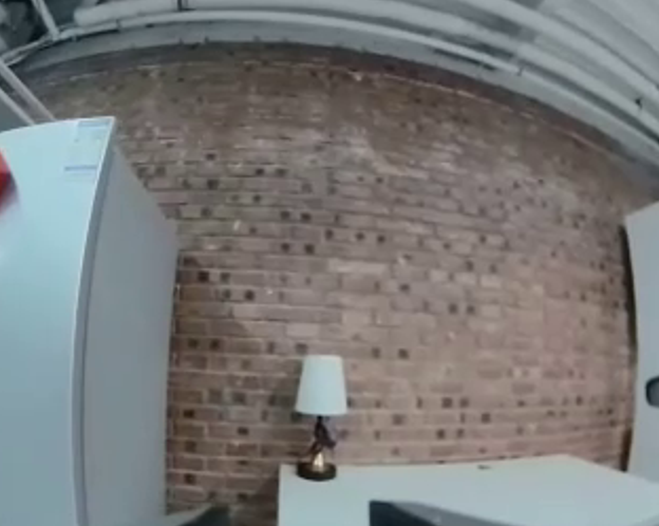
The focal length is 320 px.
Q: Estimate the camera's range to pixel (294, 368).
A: About 0.988 meters.
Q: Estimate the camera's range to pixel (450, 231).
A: About 1.237 meters.
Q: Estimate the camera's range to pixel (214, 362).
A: About 0.947 meters.
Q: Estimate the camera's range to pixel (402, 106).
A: About 1.377 meters.
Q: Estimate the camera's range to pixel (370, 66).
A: About 1.425 meters.
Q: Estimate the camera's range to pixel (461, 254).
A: About 1.218 meters.
